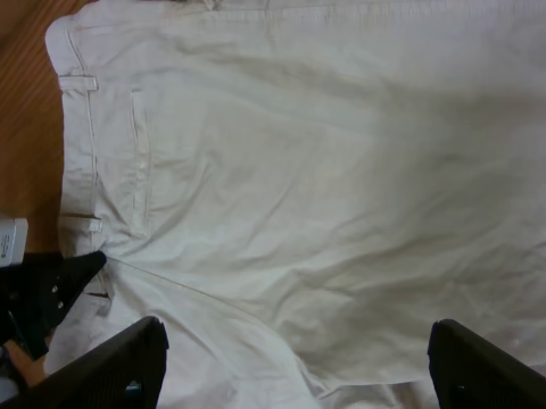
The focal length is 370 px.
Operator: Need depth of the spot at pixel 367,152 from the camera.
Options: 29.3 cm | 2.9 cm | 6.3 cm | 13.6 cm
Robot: 29.3 cm
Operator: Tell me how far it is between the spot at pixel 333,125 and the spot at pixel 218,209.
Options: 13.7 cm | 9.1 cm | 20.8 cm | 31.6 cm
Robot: 13.7 cm
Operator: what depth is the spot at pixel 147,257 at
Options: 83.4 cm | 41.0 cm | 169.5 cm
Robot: 41.0 cm
